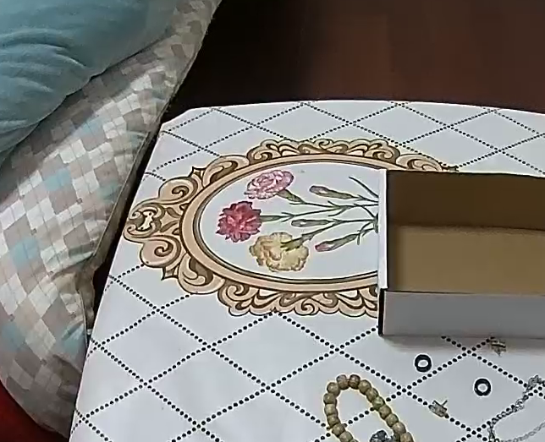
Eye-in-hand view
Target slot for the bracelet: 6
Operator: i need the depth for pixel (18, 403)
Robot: 51.6 cm.
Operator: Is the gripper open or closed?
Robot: Can't tell, no gripper is in view
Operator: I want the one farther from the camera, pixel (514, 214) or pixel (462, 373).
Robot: Pixel (514, 214).
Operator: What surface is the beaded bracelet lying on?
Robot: A table with a white patterned cover
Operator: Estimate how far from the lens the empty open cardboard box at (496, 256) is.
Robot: 43.3 cm.
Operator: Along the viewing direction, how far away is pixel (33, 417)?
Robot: 52.6 cm.
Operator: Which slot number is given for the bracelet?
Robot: The bracelet should go in slot 6.
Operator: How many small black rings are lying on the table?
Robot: There are two small black rings.
